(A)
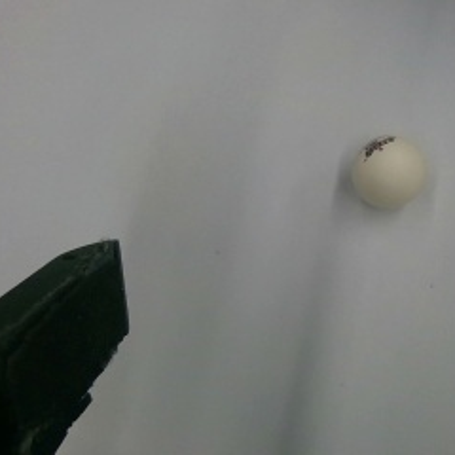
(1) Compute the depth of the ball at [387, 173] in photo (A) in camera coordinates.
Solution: About 8.3 in
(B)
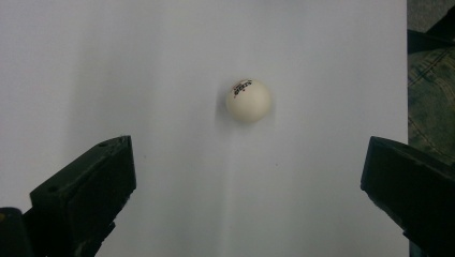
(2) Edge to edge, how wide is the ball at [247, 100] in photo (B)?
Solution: About 1.5 in
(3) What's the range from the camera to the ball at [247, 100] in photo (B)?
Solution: About 7.6 in
